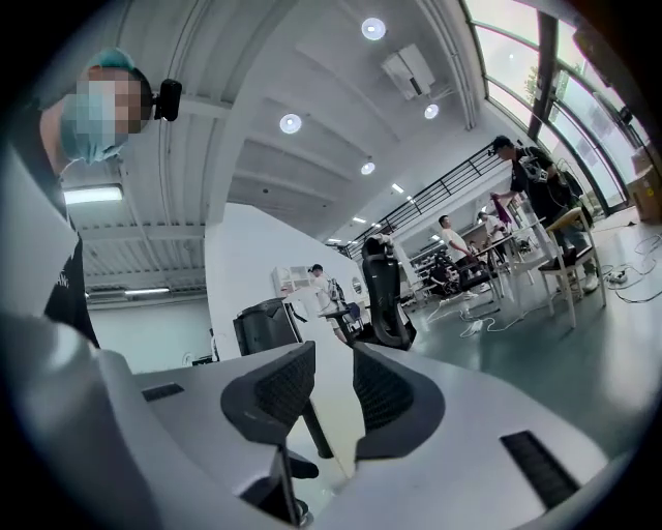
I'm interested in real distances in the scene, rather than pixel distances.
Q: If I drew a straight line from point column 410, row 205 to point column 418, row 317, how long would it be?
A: Looks like 4.32 meters.
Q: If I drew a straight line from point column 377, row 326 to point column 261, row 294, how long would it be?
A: Looks like 2.40 meters.
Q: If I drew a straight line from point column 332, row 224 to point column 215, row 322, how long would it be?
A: Looks like 7.27 meters.
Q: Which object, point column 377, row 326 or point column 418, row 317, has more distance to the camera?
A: Point column 418, row 317 is the farther one.
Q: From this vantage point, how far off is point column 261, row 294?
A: I'd say 2.73 meters.
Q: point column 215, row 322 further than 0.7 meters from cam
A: yep
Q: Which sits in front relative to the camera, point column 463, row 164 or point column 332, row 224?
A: The nearer one is point column 463, row 164.
